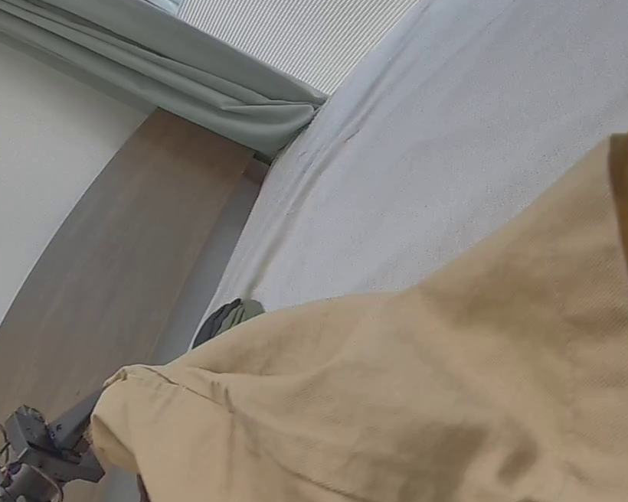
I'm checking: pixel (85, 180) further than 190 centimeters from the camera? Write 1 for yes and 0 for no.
0
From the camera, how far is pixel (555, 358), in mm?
~81 millimeters.
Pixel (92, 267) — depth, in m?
~1.053 meters.
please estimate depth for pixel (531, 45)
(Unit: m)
~0.269 meters.
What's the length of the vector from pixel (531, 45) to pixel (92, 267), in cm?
~111.4 centimeters.
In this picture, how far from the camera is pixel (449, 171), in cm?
~27.8 centimeters.
